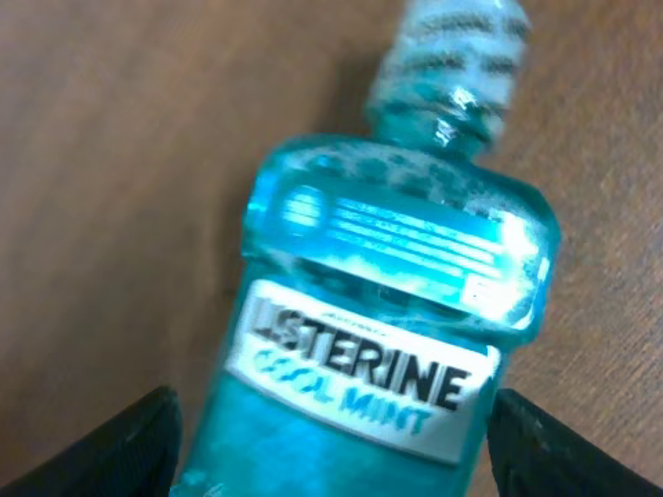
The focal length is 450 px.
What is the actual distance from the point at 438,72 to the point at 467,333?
57 mm

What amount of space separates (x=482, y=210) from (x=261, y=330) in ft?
0.16

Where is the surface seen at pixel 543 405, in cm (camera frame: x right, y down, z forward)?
(5.6, 4.2, 11.8)

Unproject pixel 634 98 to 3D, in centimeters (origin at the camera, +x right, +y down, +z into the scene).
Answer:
(8.2, -4.0, 12.0)

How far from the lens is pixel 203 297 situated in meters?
0.16

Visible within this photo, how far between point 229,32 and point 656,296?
0.16 m

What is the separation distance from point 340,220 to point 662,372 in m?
0.09

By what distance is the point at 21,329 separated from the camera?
183 millimetres

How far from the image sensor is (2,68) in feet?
0.68

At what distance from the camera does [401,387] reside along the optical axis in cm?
8.3

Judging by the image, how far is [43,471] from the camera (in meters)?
0.06

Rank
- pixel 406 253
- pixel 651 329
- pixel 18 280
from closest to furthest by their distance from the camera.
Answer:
pixel 406 253
pixel 651 329
pixel 18 280

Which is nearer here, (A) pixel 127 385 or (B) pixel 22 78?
(A) pixel 127 385

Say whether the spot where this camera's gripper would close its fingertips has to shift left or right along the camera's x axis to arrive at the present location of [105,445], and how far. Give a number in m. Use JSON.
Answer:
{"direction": "left", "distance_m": 0.034}

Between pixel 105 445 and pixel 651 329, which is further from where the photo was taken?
pixel 651 329

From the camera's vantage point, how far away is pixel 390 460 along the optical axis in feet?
0.27

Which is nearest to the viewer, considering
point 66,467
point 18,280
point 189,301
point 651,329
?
point 66,467

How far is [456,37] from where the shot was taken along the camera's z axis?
9.9cm

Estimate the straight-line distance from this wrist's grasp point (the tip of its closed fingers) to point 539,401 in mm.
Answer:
61

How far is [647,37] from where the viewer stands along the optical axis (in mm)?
120

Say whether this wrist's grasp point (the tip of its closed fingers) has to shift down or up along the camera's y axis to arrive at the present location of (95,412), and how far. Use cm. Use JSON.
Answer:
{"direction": "down", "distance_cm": 2.6}

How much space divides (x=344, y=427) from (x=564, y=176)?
0.09 m

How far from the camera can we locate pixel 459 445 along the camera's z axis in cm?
8.4

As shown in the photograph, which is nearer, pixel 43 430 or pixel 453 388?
pixel 453 388

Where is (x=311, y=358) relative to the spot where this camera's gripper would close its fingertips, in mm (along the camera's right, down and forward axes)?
(-4, -13, -8)

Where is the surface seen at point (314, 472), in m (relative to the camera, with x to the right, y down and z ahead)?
(-0.003, 0.043, 0.085)
